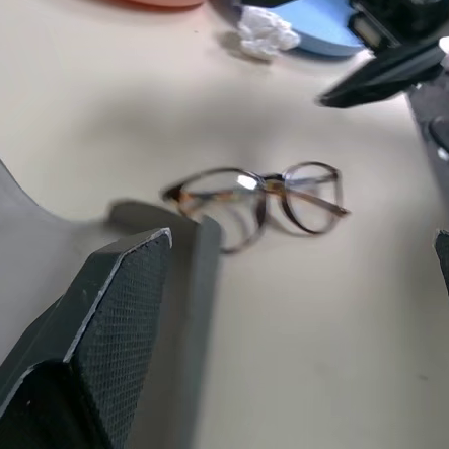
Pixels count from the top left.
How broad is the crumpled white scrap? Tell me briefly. The crumpled white scrap: about 6.0cm.
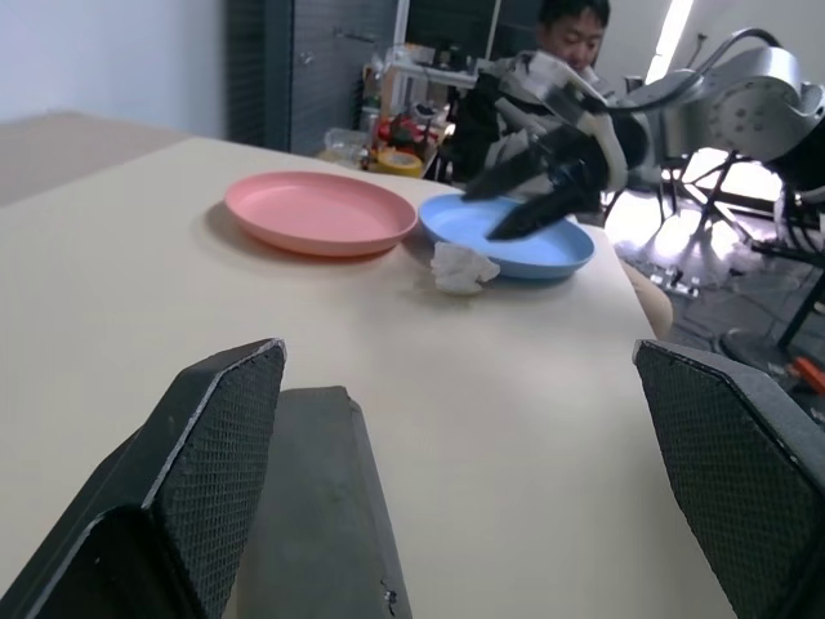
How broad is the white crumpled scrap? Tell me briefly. The white crumpled scrap: about 5.6cm.
